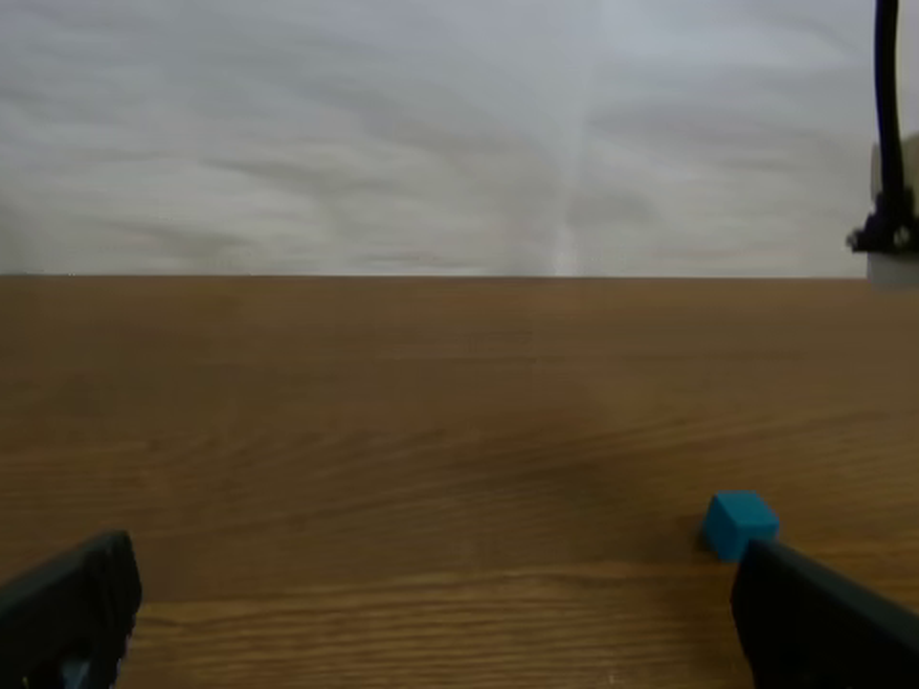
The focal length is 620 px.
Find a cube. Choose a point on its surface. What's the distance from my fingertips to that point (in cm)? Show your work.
Where the fingertips would meet: pixel (430, 575), depth ≈ 9.6 cm
Cube: pixel (741, 519), depth ≈ 33.3 cm
Ahead = object depth - fingertip depth = 33.3 - 9.6 = 23.7 cm
Right of the fingertips ≈ 16.9 cm
Down from the fingertips ≈ 5.8 cm
Distance = √(ahead² + right² + down²) = √(23.7² + 16.9² + 5.8²) = 29.7 cm
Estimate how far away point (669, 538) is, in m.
0.351
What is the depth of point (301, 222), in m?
0.617
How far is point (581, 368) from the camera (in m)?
0.516
